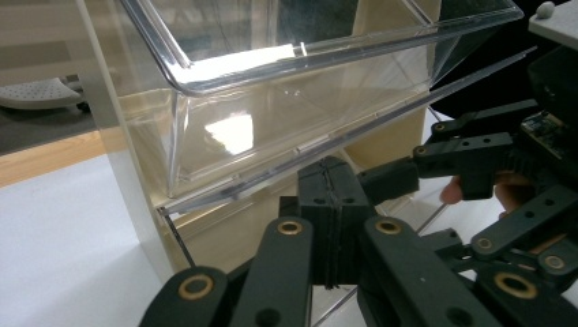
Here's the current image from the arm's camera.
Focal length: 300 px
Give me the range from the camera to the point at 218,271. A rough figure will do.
6 cm.
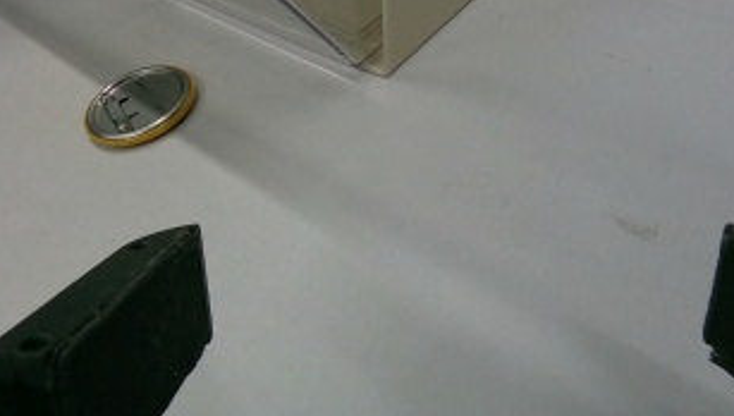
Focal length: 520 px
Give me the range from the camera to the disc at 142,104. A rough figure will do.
20 cm.
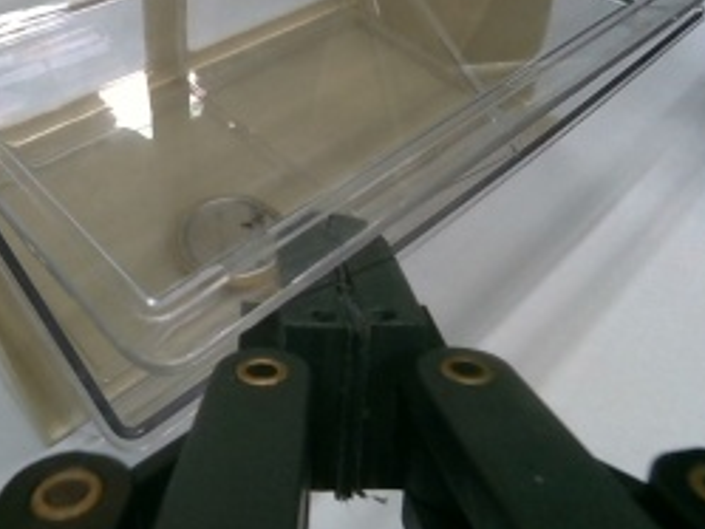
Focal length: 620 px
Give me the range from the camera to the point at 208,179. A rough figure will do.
25 cm.
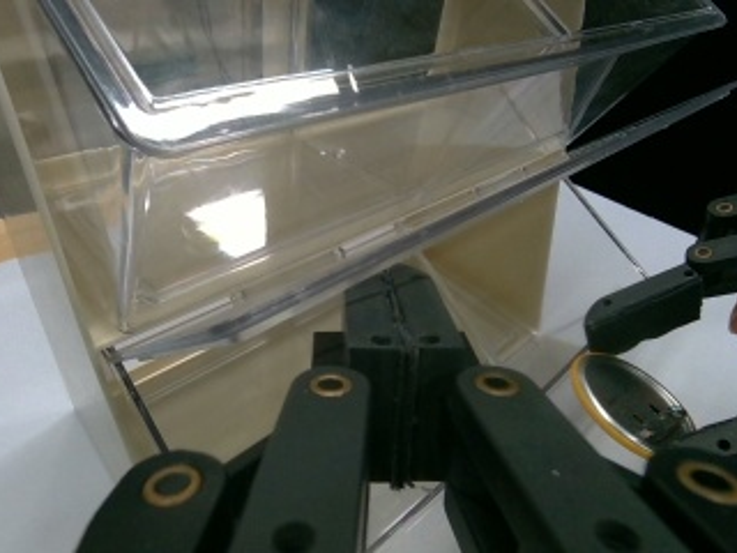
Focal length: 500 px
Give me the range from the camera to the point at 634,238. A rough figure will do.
48 cm.
